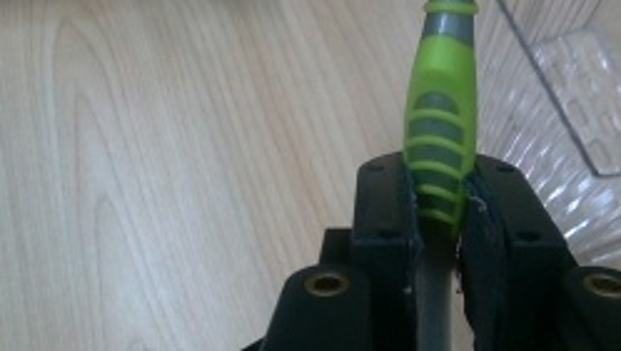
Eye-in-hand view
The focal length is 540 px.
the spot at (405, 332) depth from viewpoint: 7.9 cm
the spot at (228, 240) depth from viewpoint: 22.0 cm
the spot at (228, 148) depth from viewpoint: 23.4 cm
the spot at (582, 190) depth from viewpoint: 13.6 cm
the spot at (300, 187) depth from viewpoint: 22.5 cm
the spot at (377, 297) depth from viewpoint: 7.8 cm
